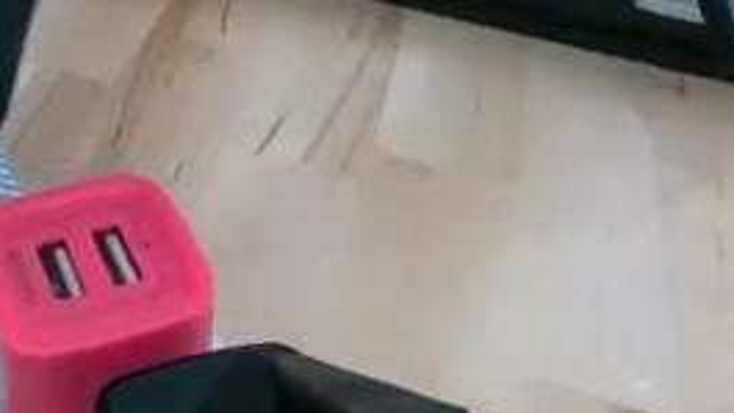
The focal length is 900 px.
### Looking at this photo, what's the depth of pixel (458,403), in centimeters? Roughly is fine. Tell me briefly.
From where the picture was taken, pixel (458,403) is about 22 cm away.

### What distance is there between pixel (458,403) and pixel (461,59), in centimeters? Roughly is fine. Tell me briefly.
As the crow flies, pixel (458,403) to pixel (461,59) is 14 cm.

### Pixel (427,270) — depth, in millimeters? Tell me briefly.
Measured from the camera, pixel (427,270) is 245 mm away.

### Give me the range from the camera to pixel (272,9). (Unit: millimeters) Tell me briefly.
From the viewpoint of this photo, pixel (272,9) is 320 mm away.

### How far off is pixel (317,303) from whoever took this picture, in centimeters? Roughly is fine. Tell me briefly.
From the lens, pixel (317,303) is about 23 cm away.

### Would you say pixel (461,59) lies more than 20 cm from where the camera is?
yes

